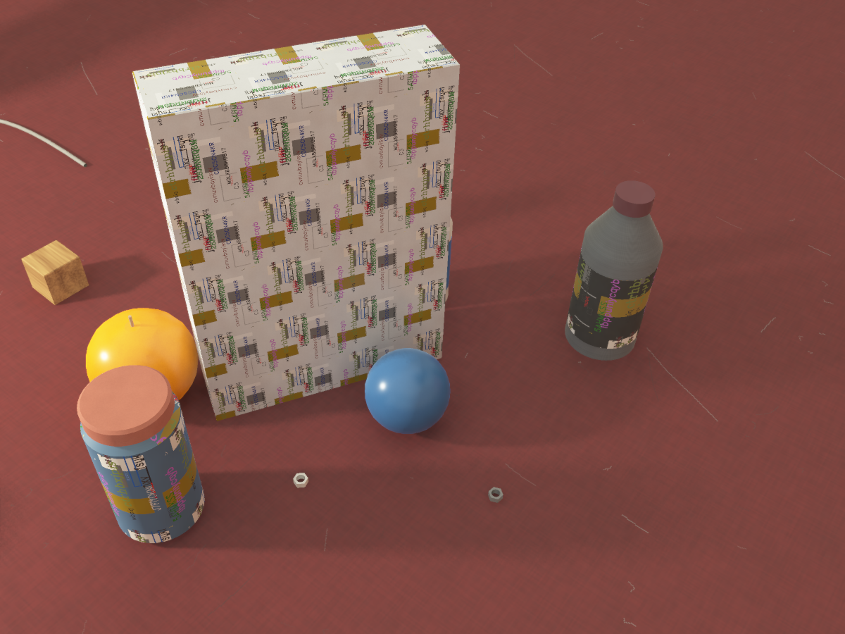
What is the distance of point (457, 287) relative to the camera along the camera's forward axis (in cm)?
79.9

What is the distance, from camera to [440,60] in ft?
1.775

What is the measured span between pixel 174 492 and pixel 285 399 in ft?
0.474

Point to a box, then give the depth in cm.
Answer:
[307,207], 56.9 cm

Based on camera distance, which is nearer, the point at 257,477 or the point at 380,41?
the point at 380,41

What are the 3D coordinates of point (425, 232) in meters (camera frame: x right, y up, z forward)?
(0.002, 0.062, 0.626)

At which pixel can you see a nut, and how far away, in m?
(497, 492), 0.635 m

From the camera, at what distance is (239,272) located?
0.585m

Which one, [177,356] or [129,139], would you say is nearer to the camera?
[177,356]

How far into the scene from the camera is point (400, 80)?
0.531m

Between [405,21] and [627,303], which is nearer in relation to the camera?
[627,303]

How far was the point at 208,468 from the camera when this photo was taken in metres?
0.646

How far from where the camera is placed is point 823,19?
1.227 metres

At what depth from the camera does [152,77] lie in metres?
0.517

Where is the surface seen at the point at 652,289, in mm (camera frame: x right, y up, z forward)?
(218, 26, 804)

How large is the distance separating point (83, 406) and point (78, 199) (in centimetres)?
42.4

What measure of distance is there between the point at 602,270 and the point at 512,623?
276 mm

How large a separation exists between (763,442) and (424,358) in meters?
0.281

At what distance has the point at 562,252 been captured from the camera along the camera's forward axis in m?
0.839
